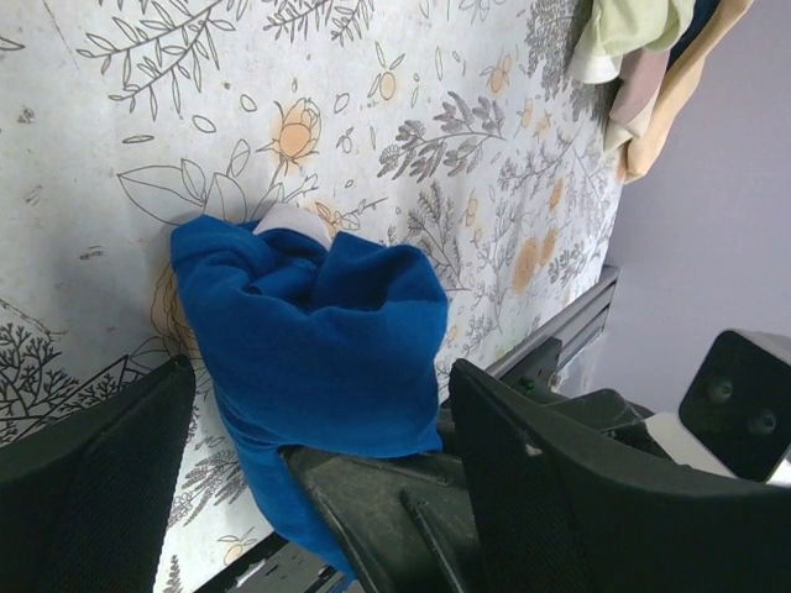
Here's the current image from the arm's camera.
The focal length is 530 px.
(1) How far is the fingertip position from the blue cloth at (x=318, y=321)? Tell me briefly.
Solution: About 3.6 cm straight-line.
